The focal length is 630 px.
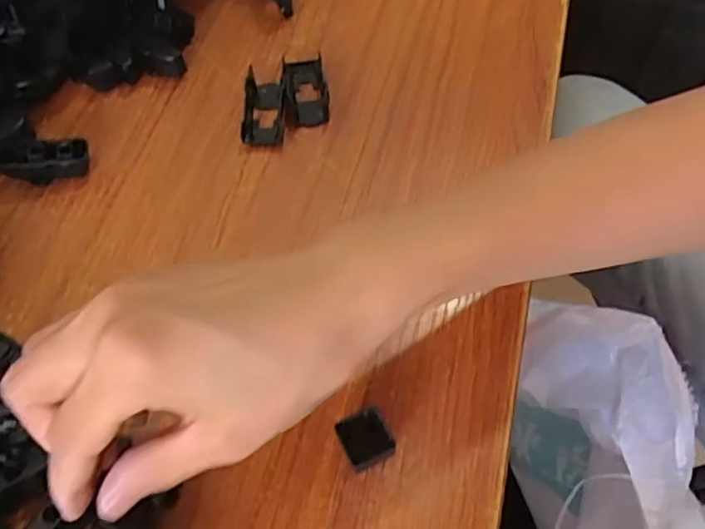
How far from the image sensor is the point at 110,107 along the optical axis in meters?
0.376

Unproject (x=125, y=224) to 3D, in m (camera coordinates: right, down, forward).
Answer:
(-0.119, -0.021, 0.330)

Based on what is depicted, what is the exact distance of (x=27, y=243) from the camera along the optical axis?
32.8 cm

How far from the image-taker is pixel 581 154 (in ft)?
0.825

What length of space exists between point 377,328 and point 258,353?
0.128 feet

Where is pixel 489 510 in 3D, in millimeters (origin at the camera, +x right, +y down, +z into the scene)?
(55, 98, 251)

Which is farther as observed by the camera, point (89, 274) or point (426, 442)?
point (89, 274)

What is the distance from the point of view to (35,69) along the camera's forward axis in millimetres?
371

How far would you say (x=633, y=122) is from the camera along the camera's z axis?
0.256 metres

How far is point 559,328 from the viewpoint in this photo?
1.092 feet

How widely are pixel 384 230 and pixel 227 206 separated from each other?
143mm

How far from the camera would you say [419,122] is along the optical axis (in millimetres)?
363

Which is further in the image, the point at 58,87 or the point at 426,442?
the point at 58,87

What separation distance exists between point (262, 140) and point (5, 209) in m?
0.143

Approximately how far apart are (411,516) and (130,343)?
0.457 ft

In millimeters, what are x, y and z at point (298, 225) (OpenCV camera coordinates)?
(-29, -21, 335)

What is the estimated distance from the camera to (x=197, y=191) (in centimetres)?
34.4

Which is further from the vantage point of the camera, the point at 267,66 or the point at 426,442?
the point at 267,66

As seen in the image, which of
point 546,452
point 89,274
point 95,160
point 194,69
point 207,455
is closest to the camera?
point 207,455

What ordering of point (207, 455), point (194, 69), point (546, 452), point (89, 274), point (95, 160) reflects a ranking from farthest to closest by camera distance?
1. point (546, 452)
2. point (194, 69)
3. point (95, 160)
4. point (89, 274)
5. point (207, 455)

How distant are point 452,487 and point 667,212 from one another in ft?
0.459

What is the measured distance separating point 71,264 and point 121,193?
0.155 ft

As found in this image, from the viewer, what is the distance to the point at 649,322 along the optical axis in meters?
0.329
